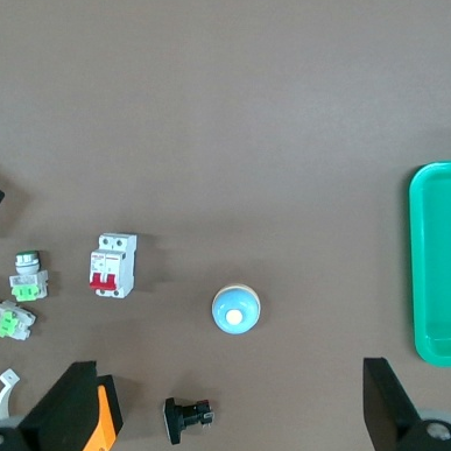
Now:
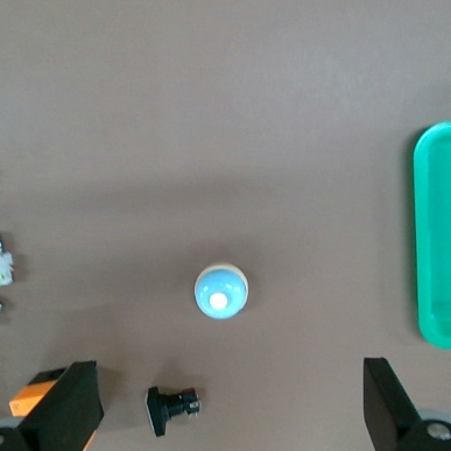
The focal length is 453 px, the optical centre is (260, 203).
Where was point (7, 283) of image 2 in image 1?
[43, 297]
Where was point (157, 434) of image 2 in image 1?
[173, 442]
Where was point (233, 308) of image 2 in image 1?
[247, 324]
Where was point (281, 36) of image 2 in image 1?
[295, 85]
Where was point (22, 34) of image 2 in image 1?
[70, 78]
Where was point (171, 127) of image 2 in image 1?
[197, 161]
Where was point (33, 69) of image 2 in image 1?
[78, 108]
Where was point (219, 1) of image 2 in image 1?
[242, 54]
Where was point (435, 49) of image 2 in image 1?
[428, 98]
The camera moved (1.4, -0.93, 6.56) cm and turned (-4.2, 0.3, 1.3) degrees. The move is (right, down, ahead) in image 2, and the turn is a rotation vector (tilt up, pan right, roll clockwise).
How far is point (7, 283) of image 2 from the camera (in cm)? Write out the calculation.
Same point in image 1: (43, 297)
Lens distortion: small
Corrected for the turn = (43, 297) rotated by (4.2, -0.3, -1.3) degrees = (45, 268)
Shift in x = 45 − 7 = 38 px
Pixels from centre = 45 − 260 = -215 px
Depth = (focal length × move right − pixels from centre × move ahead) ÷ shift = (453 × 1.4 − (-215) × 6.56) ÷ 38 = (634.2 − (-1410.4)) ÷ 38 = 2044.6 ÷ 38 = 53.8 cm
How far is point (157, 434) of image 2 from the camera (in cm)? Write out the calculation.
Same point in image 1: (173, 442)
Lens distortion: small
Corrected for the turn = (173, 442) rotated by (4.2, -0.3, -1.3) degrees = (179, 403)
Shift in y = 403 − 434 = -31 px
Pixels from centre = 403 − 203 = 200 px
Depth = (focal length × move down − pixels from centre × move ahead) ÷ shift = (453 × (-0.93) − 200 × 6.56) ÷ (-31) = (-421.29 − 1312) ÷ (-31) = -1733.29 ÷ (-31) = 55.9 cm
